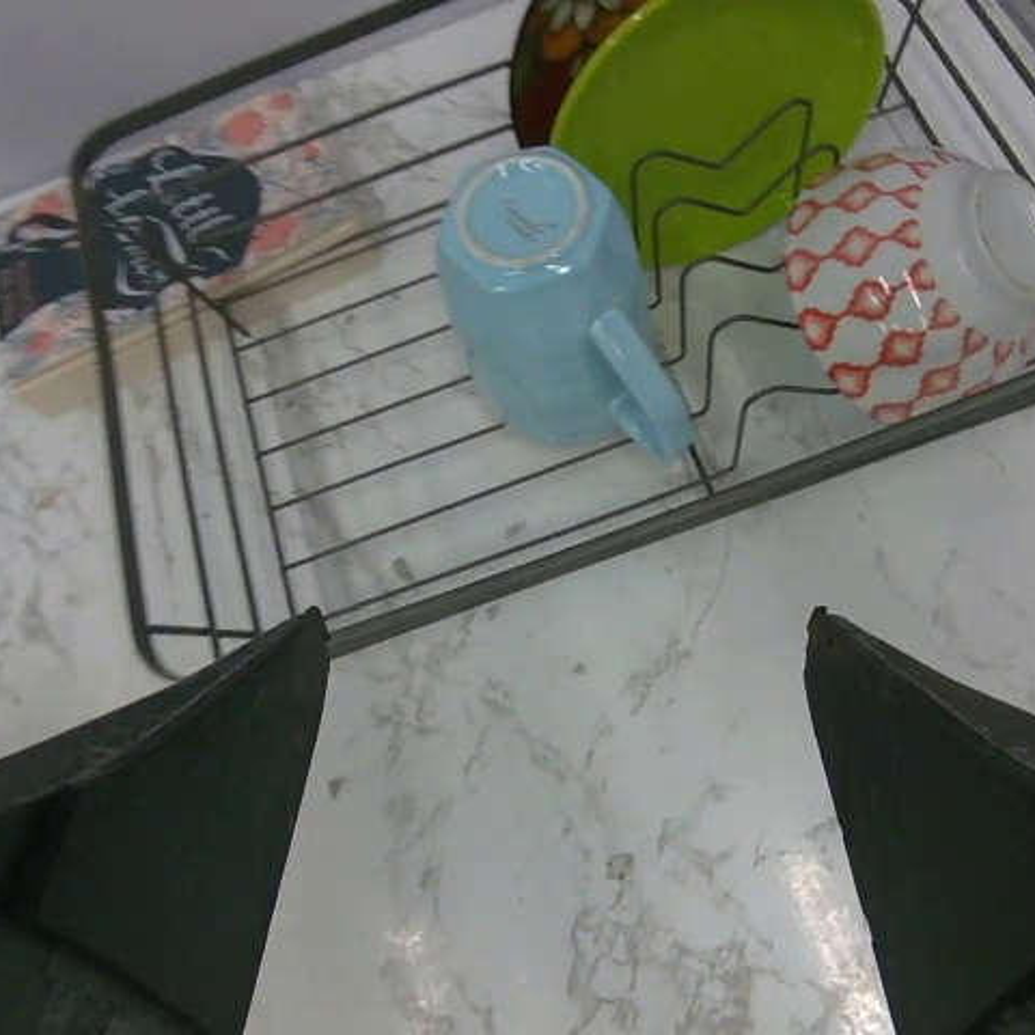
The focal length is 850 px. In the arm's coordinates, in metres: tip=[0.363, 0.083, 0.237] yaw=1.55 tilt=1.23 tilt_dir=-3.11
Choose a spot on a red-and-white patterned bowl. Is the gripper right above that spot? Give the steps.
Red-and-white patterned bowl: pixel (923, 246)
Where the gripper would land: (644, 750)
Gap right in the image ≈ 0.110 m
Gap up in the image ≈ 0.158 m
Image right, in the arm's axes = (cos(yaw), sin(yaw)) = (cos(1.55), sin(1.55)) = (0.021, 1.000)
Image up, in the arm's axes = (-sin(yaw), cos(yaw)) = (-1.000, 0.021)
Move = gap right × image right + gap up × image up = 0.110 × (0.021, 1.000) + 0.158 × (-1.000, 0.021) = (-0.156, 0.113) m
Goal = tip + move = (0.363, 0.083) + (-0.156, 0.113) = (0.207, 0.196) m
Length of the move = √((-0.156)² + 0.113²) = 0.193 m
Lined up (within 0.02 m)? 0.193 ≥ 0.02, so no
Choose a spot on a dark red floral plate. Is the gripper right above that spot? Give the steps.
Dark red floral plate: pixel (546, 52)
Where the gripper would land: (644, 750)
Gap right in the image ≈ -0.025 m
Gap up in the image ≈ 0.270 m
Image right, in the arm's axes = (cos(yaw), sin(yaw)) = (cos(1.55), sin(1.55)) = (0.021, 1.000)
Image up, in the arm's axes = (-sin(yaw), cos(yaw)) = (-1.000, 0.021)
Move = gap right × image right + gap up × image up = -0.025 × (0.021, 1.000) + 0.270 × (-1.000, 0.021) = (-0.271, -0.019) m
Goal = tip + move = (0.363, 0.083) + (-0.271, -0.019) = (0.092, 0.064) m
Length of the move = √((-0.271)² + (-0.019)²) = 0.272 m
Lined up (within 0.02 m)? 0.272 ≥ 0.02, so no
